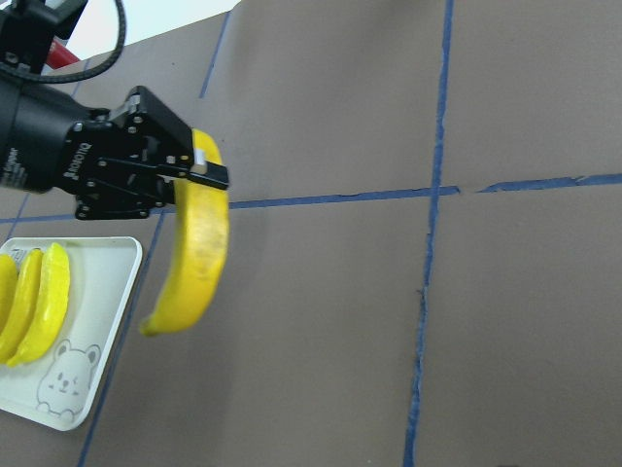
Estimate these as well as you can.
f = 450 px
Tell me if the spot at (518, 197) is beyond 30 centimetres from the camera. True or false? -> True.
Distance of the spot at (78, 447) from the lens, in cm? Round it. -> 56
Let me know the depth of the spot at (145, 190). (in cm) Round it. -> 35
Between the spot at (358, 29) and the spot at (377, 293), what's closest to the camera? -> spot at (377, 293)
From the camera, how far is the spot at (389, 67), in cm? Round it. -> 57
